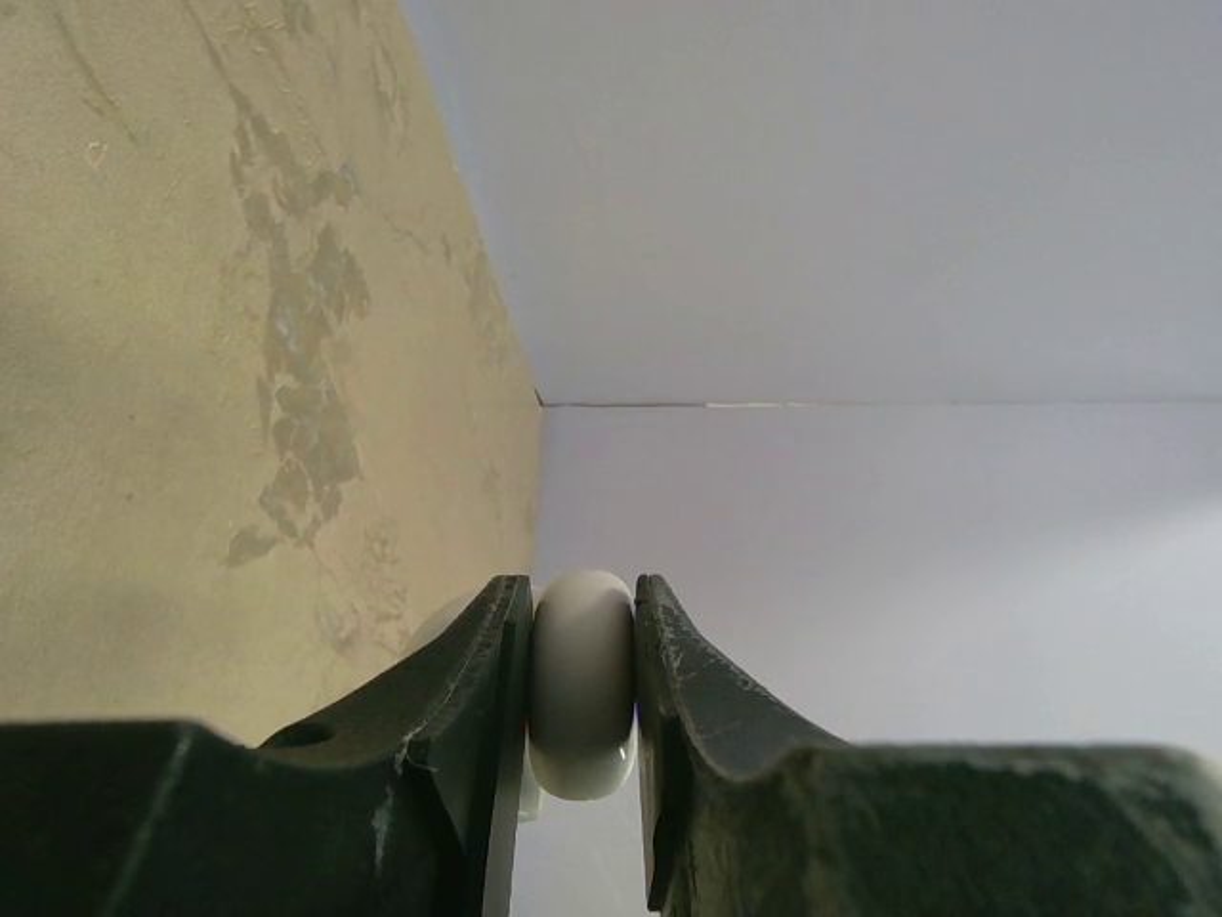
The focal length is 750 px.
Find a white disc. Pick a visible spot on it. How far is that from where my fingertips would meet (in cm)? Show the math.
Where the fingertips would meet: pixel (579, 590), depth ~ 14.8 cm
White disc: pixel (583, 677), depth ~ 13.0 cm
Ahead = object depth - fingertip depth = 13.0 - 14.8 = -1.8 cm
Right of the fingertips ~ 0.2 cm
Down from the fingertips ~ 1.2 cm
Straight-line distance = sqrt(ahead**2 + right**2 + down**2) = sqrt((-1.8)**2 + 0.2**2 + 1.2**2) = 2.2 cm
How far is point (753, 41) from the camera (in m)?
0.476
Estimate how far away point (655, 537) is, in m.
0.883
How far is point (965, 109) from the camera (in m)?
0.522
